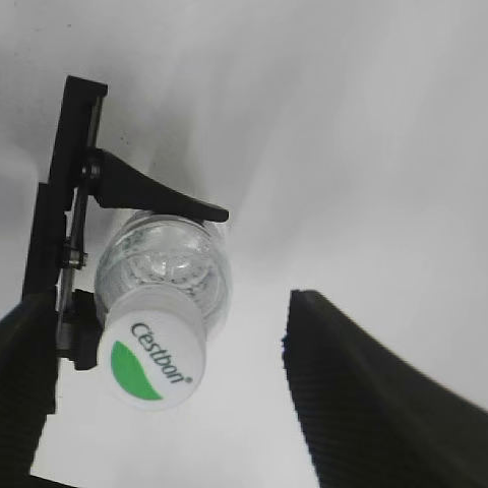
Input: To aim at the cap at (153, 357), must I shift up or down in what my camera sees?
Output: Down
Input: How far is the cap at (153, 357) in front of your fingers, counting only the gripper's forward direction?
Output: Roughly 1.5 cm
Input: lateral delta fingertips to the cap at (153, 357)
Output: Left: 0.6 cm
